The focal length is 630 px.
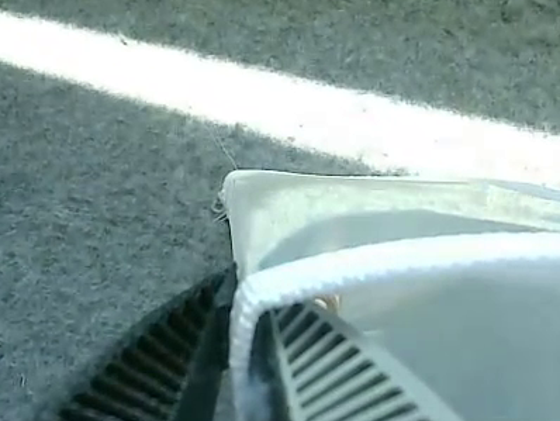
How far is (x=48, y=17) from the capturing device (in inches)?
12.55

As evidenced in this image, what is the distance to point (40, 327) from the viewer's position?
0.28 meters

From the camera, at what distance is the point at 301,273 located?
115mm

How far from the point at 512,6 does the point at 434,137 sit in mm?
91

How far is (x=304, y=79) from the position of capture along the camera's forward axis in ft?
1.06

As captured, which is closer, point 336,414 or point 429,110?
point 336,414

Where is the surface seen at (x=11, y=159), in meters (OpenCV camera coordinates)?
(-0.127, -0.024, 0.299)

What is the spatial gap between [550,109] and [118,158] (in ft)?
0.72

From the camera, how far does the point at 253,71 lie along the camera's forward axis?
32.2 cm

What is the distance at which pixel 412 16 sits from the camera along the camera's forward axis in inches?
13.35

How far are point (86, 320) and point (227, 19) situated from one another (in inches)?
6.55

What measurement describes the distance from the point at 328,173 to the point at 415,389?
221 mm

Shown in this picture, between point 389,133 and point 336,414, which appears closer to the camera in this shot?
point 336,414

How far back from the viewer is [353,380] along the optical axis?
97 mm

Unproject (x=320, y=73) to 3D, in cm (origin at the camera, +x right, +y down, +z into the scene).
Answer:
(2.1, -7.0, 32.5)

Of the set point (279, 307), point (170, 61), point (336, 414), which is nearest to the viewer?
point (336, 414)

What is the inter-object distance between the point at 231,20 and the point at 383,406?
0.892 ft

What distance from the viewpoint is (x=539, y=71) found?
0.34 meters

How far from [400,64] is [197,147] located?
114 mm

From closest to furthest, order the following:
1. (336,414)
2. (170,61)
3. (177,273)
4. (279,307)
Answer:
(336,414) → (279,307) → (177,273) → (170,61)

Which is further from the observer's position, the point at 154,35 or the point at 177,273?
the point at 154,35

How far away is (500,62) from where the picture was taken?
0.34 m

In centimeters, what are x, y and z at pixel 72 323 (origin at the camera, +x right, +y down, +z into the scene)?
(-9.3, 5.0, 28.3)
